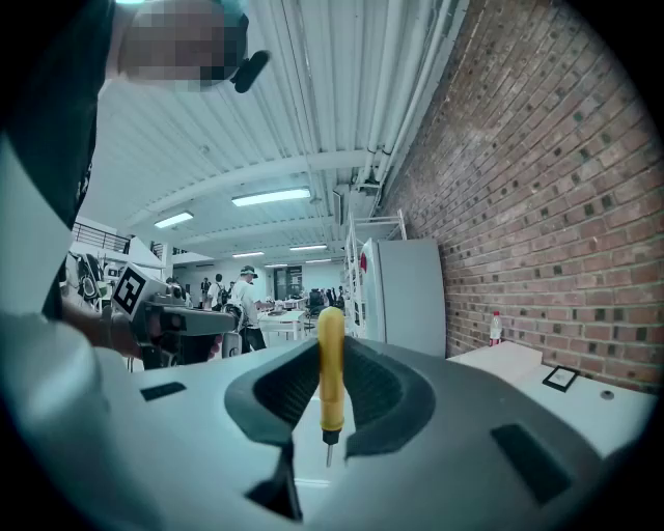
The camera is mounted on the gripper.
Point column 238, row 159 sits 170.1 centimeters from the camera.
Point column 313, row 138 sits 156.6 centimeters from the camera.
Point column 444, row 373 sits 5.7 centimeters from the camera.
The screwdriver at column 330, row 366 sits 10.0 centimeters from the camera.
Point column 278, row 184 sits 237.4 centimeters from the camera.
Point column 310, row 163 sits 179.1 centimeters from the camera.
